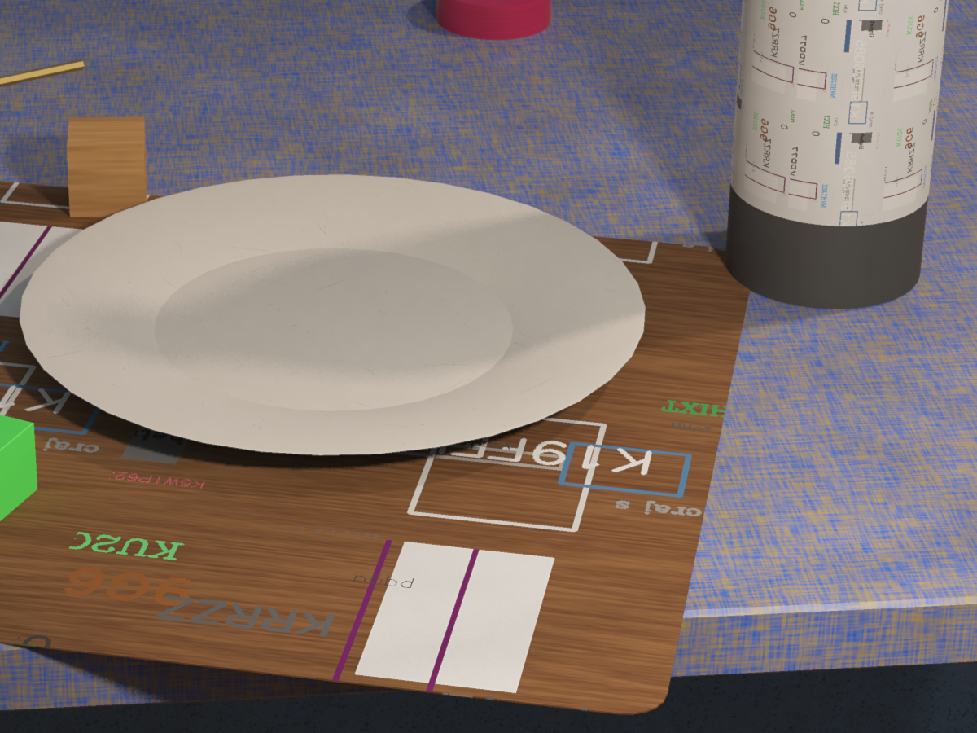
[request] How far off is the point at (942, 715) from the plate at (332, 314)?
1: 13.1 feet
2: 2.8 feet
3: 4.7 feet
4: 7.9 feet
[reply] 2
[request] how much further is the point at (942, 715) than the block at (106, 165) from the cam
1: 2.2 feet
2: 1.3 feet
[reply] 1
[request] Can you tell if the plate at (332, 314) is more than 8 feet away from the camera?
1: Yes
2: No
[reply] 2
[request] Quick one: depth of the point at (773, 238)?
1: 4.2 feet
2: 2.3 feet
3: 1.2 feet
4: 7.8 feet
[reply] 1
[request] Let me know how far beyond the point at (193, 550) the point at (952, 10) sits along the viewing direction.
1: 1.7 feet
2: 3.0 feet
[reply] 1
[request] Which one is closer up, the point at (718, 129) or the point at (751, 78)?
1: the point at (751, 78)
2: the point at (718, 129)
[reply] 1
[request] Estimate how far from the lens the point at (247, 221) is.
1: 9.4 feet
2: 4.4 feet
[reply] 2
